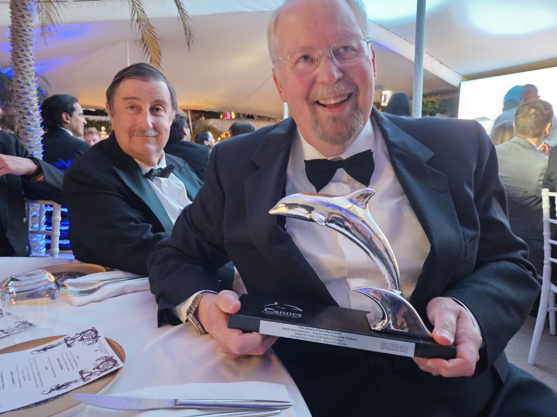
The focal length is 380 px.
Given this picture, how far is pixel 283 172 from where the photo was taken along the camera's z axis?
3.53 ft

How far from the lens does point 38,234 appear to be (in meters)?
2.67

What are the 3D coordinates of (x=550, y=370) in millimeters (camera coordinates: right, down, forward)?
(1827, 1092, 2527)

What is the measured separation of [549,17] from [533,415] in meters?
8.43

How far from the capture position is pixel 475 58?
8.91 metres

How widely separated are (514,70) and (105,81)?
10528 millimetres

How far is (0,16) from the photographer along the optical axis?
6.98m

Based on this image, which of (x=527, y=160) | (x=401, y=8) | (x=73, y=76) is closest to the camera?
(x=527, y=160)

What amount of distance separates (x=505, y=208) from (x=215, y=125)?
15655 millimetres

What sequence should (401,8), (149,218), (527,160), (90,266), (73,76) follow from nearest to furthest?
1. (90,266)
2. (149,218)
3. (527,160)
4. (401,8)
5. (73,76)

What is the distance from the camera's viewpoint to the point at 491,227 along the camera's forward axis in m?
1.04

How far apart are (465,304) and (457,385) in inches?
8.3

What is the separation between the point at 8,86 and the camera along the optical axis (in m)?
9.03

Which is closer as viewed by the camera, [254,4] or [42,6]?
[42,6]

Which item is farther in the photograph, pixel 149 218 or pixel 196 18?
pixel 196 18

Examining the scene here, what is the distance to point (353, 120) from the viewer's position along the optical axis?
3.52 feet

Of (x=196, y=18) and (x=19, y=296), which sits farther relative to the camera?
(x=196, y=18)

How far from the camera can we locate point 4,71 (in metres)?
9.63

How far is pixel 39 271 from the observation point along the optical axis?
106cm

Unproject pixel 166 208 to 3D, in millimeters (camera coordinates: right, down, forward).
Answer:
(-556, 1, 1860)

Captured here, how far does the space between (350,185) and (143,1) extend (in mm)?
8249

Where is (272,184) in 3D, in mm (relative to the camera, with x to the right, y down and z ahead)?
(-17, -67, 1045)

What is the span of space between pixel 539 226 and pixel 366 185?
9.32 ft
